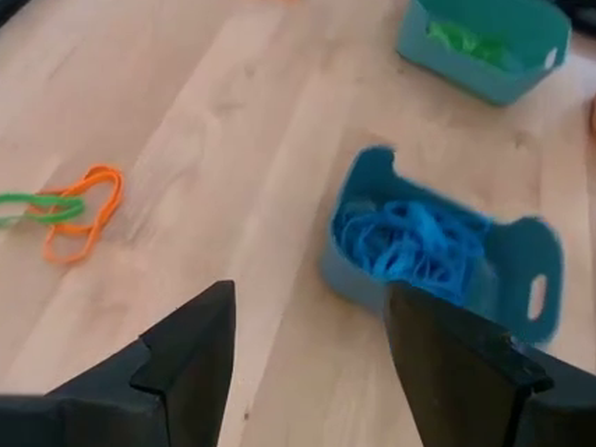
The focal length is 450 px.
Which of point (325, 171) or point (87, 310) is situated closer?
point (87, 310)

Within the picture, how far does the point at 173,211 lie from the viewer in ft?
1.057

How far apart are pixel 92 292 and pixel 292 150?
0.190 m

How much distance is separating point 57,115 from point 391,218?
265 millimetres

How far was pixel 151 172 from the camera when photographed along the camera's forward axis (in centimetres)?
33.3

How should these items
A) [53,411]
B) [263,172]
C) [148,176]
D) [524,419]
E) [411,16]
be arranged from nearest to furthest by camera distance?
[53,411], [524,419], [148,176], [263,172], [411,16]

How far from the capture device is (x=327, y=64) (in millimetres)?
436

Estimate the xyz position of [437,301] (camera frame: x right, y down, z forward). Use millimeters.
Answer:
(28, 16, 94)

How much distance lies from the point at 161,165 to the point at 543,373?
313mm

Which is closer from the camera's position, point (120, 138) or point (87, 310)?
point (87, 310)

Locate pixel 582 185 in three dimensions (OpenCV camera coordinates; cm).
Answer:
(26.7, -3.6, 44.1)

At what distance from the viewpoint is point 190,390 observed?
0.067 m

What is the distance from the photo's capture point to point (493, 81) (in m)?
0.440

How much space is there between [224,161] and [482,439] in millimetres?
308

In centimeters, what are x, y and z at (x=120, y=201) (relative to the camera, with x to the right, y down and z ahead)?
(-12.7, -1.5, 31.5)

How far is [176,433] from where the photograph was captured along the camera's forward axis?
2.41 inches

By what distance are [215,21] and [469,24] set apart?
0.894ft

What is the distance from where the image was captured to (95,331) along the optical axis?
0.887 feet

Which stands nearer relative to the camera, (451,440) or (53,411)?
(53,411)

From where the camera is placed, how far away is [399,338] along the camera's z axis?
3.93 inches

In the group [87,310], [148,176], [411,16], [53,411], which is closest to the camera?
[53,411]

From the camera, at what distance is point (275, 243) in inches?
13.03

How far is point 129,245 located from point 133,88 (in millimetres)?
143
